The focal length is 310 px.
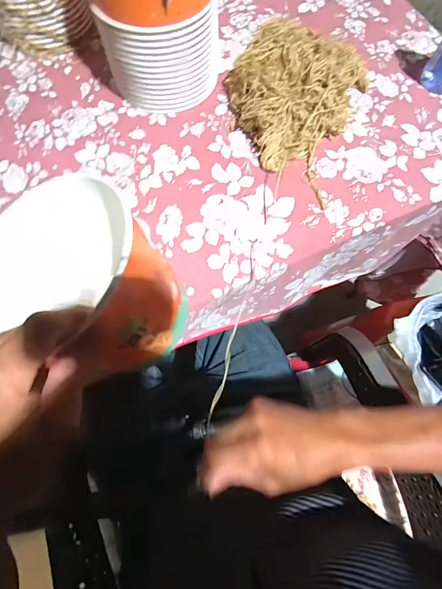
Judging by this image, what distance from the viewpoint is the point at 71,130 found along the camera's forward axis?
465 mm

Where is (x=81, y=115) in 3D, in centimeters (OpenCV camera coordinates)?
(-21.7, -27.8, 47.5)

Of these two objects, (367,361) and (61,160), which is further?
(367,361)

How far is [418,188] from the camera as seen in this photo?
0.433 m

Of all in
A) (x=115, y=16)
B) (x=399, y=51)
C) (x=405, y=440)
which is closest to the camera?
(x=405, y=440)

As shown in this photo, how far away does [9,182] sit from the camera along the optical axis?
1.418ft

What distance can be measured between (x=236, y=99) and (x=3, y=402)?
0.486m

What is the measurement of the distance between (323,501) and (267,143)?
44.0 centimetres

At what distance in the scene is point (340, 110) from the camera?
439 mm

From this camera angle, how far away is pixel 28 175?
43.7cm

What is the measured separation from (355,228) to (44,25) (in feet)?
1.862

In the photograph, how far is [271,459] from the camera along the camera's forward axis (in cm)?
26.1

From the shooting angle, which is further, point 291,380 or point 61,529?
point 291,380

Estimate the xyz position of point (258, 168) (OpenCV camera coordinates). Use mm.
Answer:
(55, -183, 444)

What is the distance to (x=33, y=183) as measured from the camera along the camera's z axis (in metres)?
0.434

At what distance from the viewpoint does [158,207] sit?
1.392 ft

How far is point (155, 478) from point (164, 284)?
397 mm

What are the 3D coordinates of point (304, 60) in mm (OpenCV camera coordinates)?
(112, -315, 411)

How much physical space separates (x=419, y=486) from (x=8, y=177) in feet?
2.455

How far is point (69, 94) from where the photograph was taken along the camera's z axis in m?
0.488

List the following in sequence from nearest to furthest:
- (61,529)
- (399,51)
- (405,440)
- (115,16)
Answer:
(405,440) < (115,16) < (61,529) < (399,51)

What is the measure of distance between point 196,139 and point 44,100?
25.5cm

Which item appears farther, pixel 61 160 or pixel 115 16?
pixel 61 160
